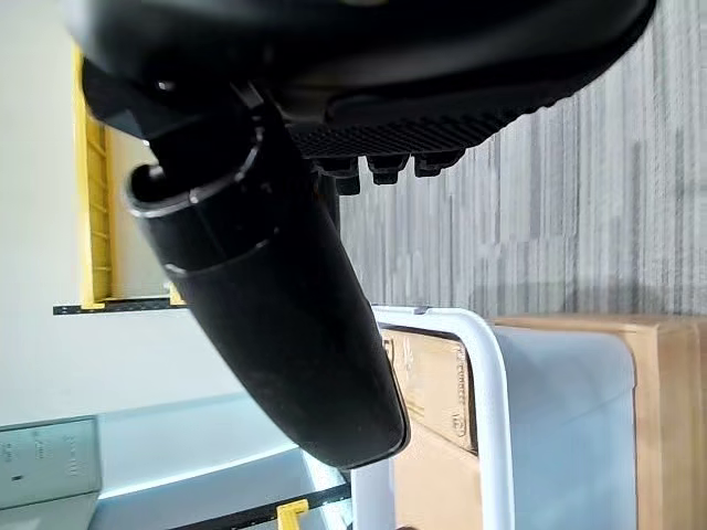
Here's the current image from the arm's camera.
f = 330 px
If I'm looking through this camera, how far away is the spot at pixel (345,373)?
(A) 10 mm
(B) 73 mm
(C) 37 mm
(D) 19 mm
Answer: B
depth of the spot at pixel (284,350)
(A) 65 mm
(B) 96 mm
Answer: A
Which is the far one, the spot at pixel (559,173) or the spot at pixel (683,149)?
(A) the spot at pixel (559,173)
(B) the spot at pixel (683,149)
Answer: A
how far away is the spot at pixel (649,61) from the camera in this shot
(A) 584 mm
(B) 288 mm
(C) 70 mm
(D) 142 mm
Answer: A
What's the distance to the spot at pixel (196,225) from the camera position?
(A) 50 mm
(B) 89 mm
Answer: A
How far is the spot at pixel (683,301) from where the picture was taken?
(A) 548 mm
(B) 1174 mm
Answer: A
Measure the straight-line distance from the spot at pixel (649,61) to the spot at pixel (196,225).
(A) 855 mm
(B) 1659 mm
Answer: A
